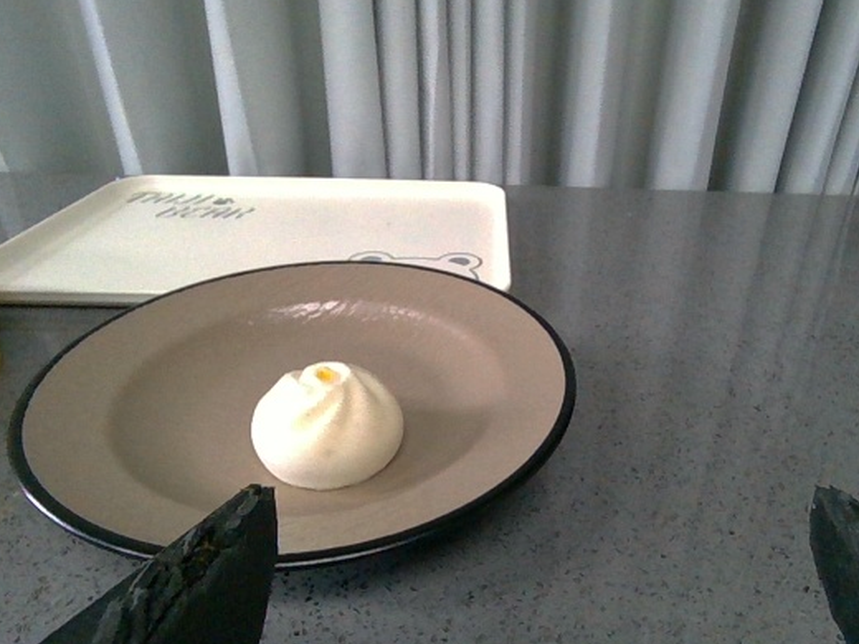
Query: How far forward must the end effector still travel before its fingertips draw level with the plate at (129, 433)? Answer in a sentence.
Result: The along-axis distance from the fingertips to the plate at (129, 433) works out to 0.138 meters.
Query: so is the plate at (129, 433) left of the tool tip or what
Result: Yep
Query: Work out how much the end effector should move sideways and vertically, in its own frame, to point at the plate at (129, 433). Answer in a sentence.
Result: To line the gripper up with the plate at (129, 433) in its own frame, it should move 0.149 meters to the left and 0.090 meters down.
